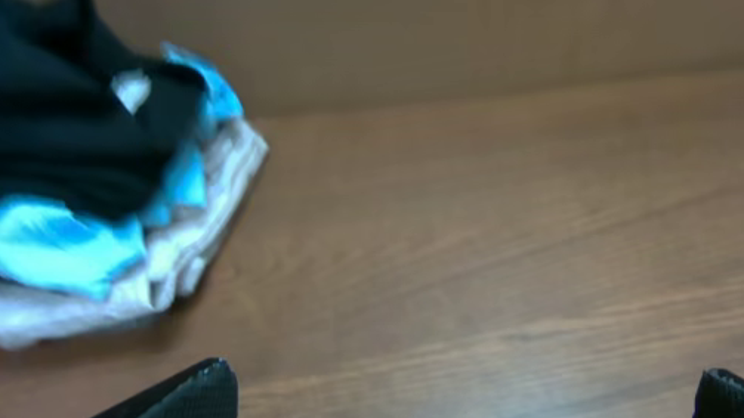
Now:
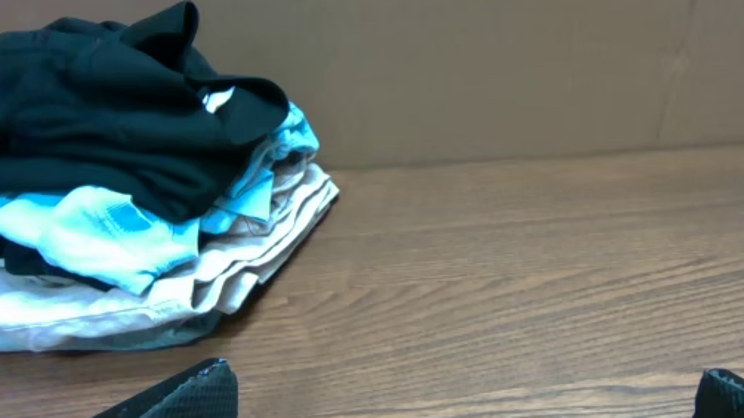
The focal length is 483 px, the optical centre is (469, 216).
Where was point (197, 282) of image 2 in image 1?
[152, 282]
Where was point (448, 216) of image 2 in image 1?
[375, 170]
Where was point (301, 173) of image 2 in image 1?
[228, 140]
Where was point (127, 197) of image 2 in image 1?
[63, 206]
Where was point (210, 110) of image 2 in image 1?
[129, 108]
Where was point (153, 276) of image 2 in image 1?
[109, 283]
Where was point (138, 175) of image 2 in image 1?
[68, 185]
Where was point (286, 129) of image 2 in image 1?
[208, 102]
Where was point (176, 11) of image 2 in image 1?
[70, 4]
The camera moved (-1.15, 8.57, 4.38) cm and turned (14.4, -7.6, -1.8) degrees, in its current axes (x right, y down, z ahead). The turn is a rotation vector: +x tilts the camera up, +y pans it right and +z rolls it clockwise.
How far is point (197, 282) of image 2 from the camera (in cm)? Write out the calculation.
Match in image 1: (152, 282)
Lens distortion: small
Corrected for the turn = (152, 282) rotated by (-14.4, 7.6, 1.8) degrees = (217, 393)
Disparity in y = 393 - 282 = 111 px
Pixels from centre = 393 - 216 = 177 px
Depth = (focal length * move down - pixels from centre * move ahead) / disparity = (483 * 8.57 - 177 * 4.38) / 111 = (4139.31 - 775.26) / 111 = 3364.05 / 111 = 30.3 cm
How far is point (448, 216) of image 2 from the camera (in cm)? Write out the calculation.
Match in image 1: (375, 170)
Lens distortion: small
Corrected for the turn = (375, 170) rotated by (-14.4, 7.6, 1.8) degrees = (440, 290)
Disparity in y = 290 - 216 = 74 px
Pixels from centre = 290 - 216 = 74 px
Depth = (focal length * move down - pixels from centre * move ahead) / disparity = (483 * 8.57 - 74 * 4.38) / 74 = (4139.31 - 324.12) / 74 = 3815.19 / 74 = 51.6 cm
